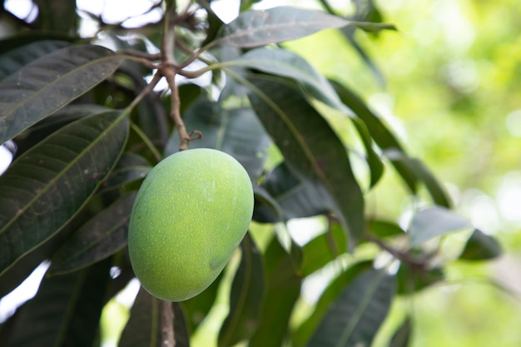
- Which is at a greater distance from the camera, the green leaf at pixel (281, 26) or the unripe mango fruit at pixel (188, 221)? Tell me briefly.
- My answer is the green leaf.
- Across, is the unripe mango fruit at pixel (188, 221) bigger than 0.04 meters?
- yep
- Need to know how long the unripe mango fruit at pixel (188, 221) is before moving on. A rough figure will do. Tell me briefly.
- I'd guess 0.10 meters.
